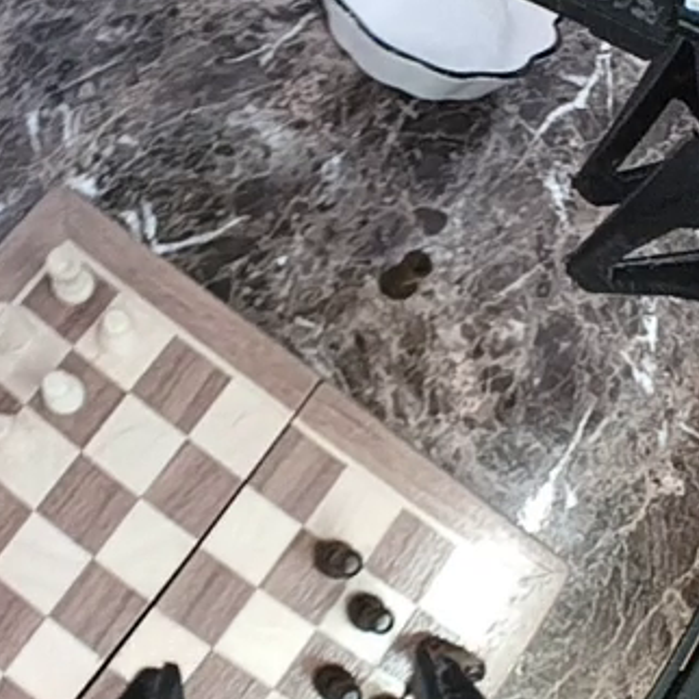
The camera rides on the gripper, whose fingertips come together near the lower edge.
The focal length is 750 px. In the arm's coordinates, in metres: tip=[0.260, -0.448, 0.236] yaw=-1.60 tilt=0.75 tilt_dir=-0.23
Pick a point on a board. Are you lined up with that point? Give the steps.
Board: at (157, 519)
Where the gripper would land if lowered vertically: (207, 592)
Error right in the picture ≈ -0.019 m
Error up in the picture ≈ 0.029 m
Picture right, in the arm's axes = (cos(yaw), sin(yaw)) = (cos(-1.60), sin(-1.60)) = (-0.029, -1.000)
Picture up, in the arm's axes = (-sin(yaw), cos(yaw)) = (1.000, -0.029)
Move = error right × picture right + error up × picture up = -0.019 × (-0.029, -1.000) + 0.029 × (1.000, -0.029) = (0.030, 0.018) m
New position = tip + move = (0.260, -0.448) + (0.030, 0.018) = (0.290, -0.430) m
Length of the move = √(0.030² + 0.018²) = 0.035 m
Lined up (within 0.02 m)? 0.035 ≥ 0.02, so no
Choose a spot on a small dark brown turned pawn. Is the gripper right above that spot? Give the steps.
Small dark brown turned pawn: at (370, 613)
Where the gripper would land if lowered vertically: (207, 592)
Error right in the picture ≈ 0.059 m
Error up in the picture ≈ -0.008 m
Picture right, in the arm's axes = (cos(yaw), sin(yaw)) = (cos(-1.60), sin(-1.60)) = (-0.029, -1.000)
Picture up, in the arm's axes = (-sin(yaw), cos(yaw)) = (1.000, -0.029)
Move = error right × picture right + error up × picture up = 0.059 × (-0.029, -1.000) + (-0.008) × (1.000, -0.029) = (-0.010, -0.059) m
New position = tip + move = (0.260, -0.448) + (-0.010, -0.059) = (0.250, -0.507) m
Length of the move = √((-0.010)² + (-0.059)²) = 0.060 m
Lined up (within 0.02 m)? 0.060 ≥ 0.02, so no
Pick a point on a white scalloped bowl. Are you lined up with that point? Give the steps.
White scalloped bowl: at (417, 5)
Where the gripper would land if lowered vertically: (207, 592)
Error right in the picture ≈ 0.114 m
Error up in the picture ≈ 0.301 m
Picture right, in the arm's axes = (cos(yaw), sin(yaw)) = (cos(-1.60), sin(-1.60)) = (-0.029, -1.000)
Picture up, in the arm's axes = (-sin(yaw), cos(yaw)) = (1.000, -0.029)
Move = error right × picture right + error up × picture up = 0.114 × (-0.029, -1.000) + 0.301 × (1.000, -0.029) = (0.298, -0.123) m
New position = tip + move = (0.260, -0.448) + (0.298, -0.123) = (0.558, -0.571) m
Length of the move = √(0.298² + (-0.123)²) = 0.322 m
Lined up (within 0.02 m)? 0.322 ≥ 0.02, so no
